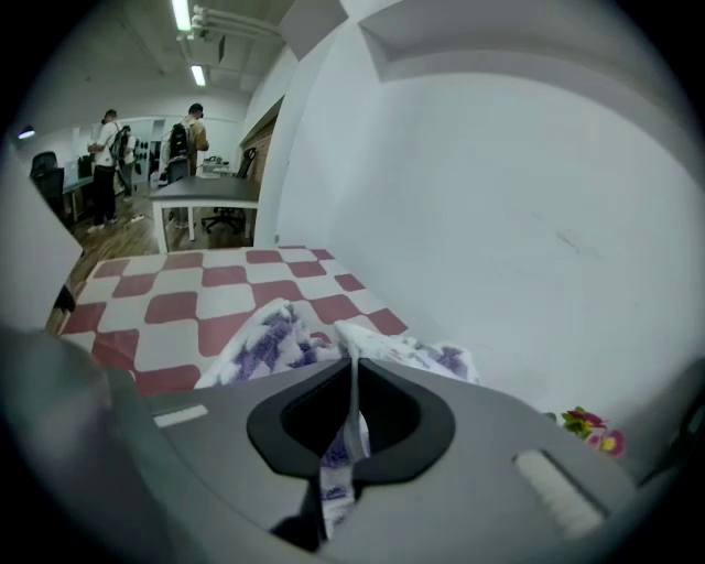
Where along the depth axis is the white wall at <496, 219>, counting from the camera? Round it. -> 0.23 m
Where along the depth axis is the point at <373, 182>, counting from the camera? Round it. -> 0.42 m
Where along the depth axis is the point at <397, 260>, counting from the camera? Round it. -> 0.39 m
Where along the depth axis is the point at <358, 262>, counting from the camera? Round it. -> 0.48 m
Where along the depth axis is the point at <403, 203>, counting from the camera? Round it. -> 0.36 m
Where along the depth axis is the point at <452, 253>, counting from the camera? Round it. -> 0.30 m
